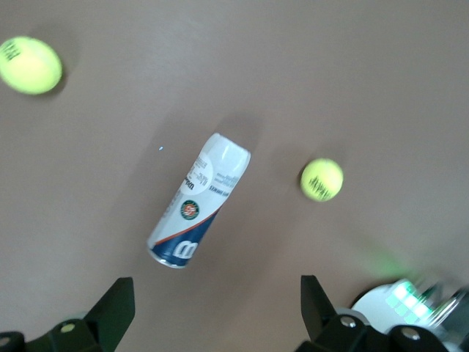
- False or true: from the camera, it is false that the can located at column 217, row 170 is left of the ball located at column 30, row 64?
- True.
- Suppose someone rolled the ball located at column 30, row 64 directly at the can located at column 217, row 170. Would it head toward the left or right of the photo?
- Right.
